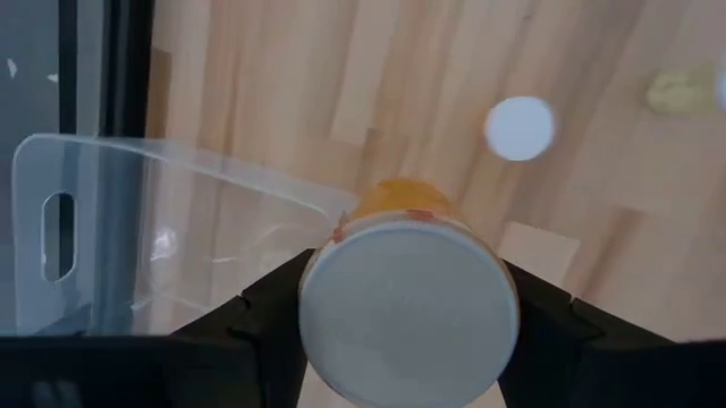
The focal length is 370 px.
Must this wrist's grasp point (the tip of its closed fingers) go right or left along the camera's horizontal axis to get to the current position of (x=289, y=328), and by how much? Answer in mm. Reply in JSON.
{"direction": "left", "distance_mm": 26}

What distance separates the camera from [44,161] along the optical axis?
188mm

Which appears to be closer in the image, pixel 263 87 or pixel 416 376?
pixel 416 376

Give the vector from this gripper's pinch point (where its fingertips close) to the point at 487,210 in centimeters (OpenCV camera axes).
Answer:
(6.2, -1.7, 10.8)

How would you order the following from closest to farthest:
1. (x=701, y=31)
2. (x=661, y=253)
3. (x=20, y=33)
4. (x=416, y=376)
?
1. (x=416, y=376)
2. (x=701, y=31)
3. (x=661, y=253)
4. (x=20, y=33)

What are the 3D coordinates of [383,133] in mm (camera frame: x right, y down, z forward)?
(11, -44, 218)

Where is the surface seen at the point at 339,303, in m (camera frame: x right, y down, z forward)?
(-0.005, 0.019, 0.072)

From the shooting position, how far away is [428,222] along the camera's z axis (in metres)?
0.068

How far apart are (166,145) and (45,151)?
0.223 feet

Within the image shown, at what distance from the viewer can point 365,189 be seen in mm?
228

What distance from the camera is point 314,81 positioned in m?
0.218

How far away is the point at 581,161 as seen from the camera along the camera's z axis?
7.90 inches

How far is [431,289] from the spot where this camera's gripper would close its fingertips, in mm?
40

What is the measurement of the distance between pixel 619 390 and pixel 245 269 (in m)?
0.245

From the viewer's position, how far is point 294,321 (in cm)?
7.8

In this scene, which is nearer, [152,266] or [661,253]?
[661,253]

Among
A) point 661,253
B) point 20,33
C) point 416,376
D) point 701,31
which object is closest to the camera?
point 416,376

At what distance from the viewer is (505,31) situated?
19.2 cm

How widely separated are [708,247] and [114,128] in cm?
36.2

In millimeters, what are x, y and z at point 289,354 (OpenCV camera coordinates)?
(-16, 31, 78)

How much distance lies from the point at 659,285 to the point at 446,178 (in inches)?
5.38

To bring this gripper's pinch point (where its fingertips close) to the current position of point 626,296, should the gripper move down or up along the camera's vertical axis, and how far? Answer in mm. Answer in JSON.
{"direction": "down", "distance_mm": 33}

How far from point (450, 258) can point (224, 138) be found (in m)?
0.209

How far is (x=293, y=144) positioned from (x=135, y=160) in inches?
4.55

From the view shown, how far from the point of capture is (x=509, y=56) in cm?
19.5

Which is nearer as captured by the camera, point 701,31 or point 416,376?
point 416,376

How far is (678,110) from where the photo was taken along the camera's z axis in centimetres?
18.5
